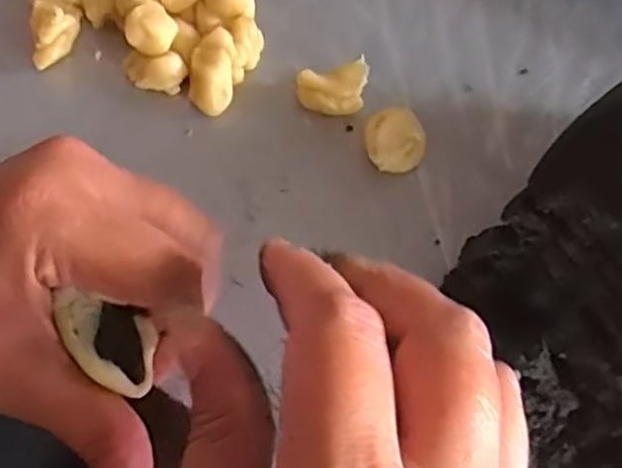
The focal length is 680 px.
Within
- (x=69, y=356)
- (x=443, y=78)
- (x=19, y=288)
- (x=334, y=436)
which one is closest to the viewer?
(x=334, y=436)

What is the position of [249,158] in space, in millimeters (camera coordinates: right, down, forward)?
(-27, -34, 304)

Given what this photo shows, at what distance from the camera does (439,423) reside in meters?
0.148

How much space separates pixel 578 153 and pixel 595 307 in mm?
52

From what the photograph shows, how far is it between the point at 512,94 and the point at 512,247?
102mm

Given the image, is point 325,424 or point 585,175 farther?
point 585,175

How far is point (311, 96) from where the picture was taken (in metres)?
0.301

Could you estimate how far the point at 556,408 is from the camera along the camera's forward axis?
24.9 centimetres

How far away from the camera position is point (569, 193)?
0.209 metres

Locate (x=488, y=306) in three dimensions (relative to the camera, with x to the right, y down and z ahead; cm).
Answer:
(6.7, 2.8, 25.9)

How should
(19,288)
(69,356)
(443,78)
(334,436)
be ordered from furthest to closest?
(443,78) → (69,356) → (19,288) → (334,436)

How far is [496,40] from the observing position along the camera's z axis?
32.4 centimetres

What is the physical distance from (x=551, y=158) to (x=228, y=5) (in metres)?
0.159

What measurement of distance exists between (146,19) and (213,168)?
0.228 feet

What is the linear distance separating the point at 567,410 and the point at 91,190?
0.182m

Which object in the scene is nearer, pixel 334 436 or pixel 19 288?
pixel 334 436

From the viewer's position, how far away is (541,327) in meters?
0.245

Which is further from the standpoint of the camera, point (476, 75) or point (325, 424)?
point (476, 75)

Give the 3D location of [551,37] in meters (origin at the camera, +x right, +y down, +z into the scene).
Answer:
(0.115, -0.094, 0.327)

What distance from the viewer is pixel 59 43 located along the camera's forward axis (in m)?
0.304

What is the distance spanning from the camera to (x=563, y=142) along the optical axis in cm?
21.7

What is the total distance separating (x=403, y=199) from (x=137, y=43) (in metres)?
0.133

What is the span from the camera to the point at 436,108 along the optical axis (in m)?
0.311
